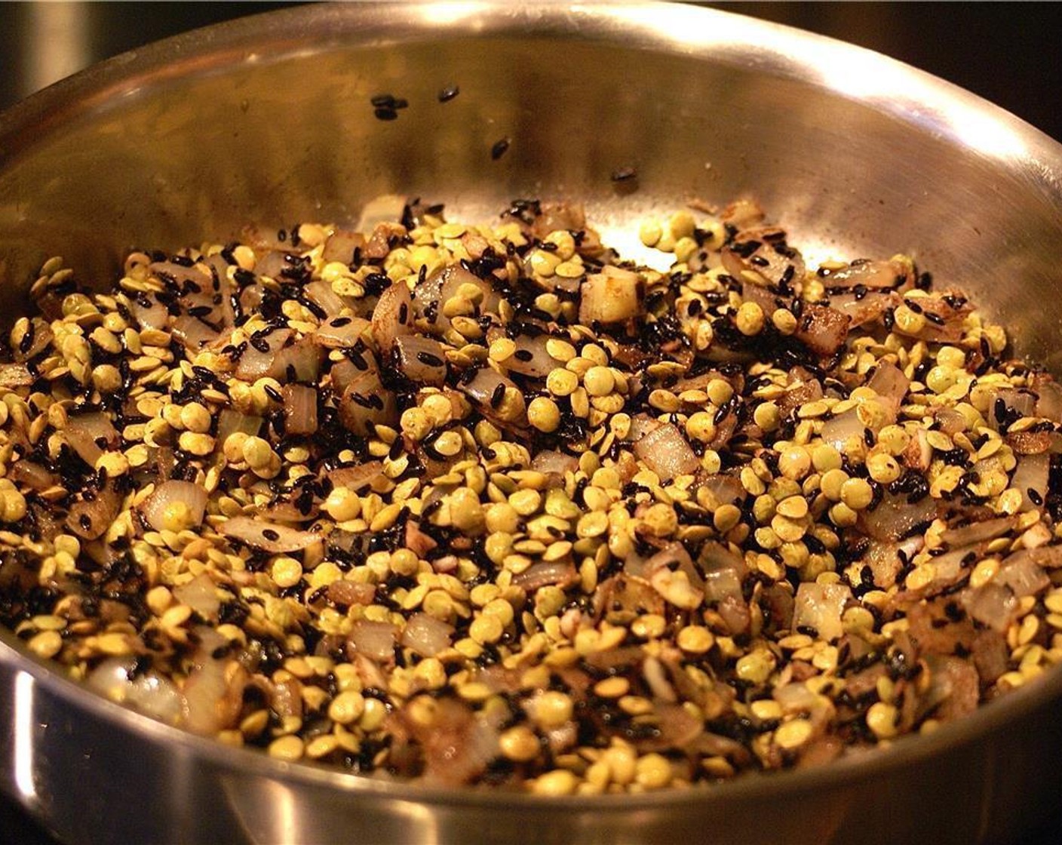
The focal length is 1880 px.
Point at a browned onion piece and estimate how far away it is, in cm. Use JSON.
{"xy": [211, 688], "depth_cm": 27.5}
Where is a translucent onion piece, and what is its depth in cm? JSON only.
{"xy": [267, 535], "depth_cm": 30.8}
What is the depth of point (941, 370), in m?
0.344
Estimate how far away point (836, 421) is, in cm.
32.8
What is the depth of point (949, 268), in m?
0.365
